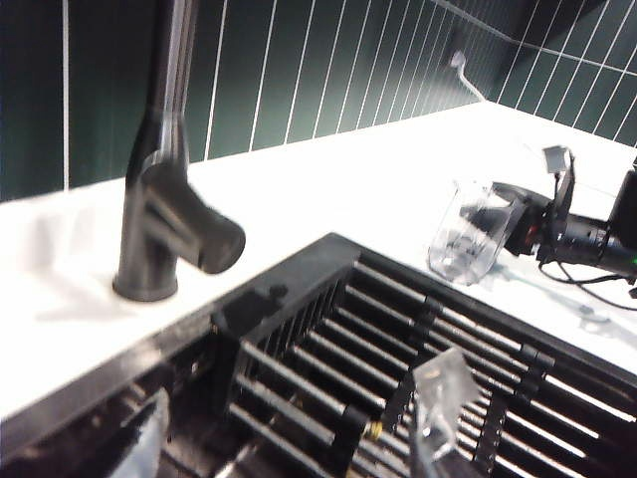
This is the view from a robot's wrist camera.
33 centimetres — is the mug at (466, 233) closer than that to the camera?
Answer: No.
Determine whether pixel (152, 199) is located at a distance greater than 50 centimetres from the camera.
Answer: No.
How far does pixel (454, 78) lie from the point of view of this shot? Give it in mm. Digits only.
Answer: 1248
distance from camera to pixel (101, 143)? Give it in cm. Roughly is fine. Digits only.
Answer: 36
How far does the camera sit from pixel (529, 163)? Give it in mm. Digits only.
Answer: 1209
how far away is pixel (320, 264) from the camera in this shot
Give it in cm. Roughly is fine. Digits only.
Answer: 45
